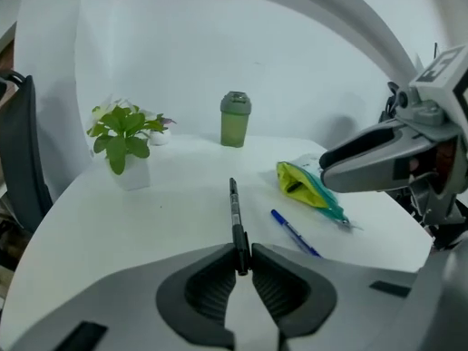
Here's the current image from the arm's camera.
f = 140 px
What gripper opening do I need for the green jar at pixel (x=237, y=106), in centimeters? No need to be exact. I'd estimate 7 cm.
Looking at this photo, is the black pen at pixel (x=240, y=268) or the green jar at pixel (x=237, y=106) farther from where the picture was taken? The farther one is the green jar.
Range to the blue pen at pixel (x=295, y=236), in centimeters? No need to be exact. Its depth is about 16 cm.
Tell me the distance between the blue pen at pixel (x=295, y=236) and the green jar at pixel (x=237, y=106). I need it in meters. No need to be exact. Somewhere around 0.32 m.
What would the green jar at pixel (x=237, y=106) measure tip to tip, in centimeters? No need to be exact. About 15 cm.
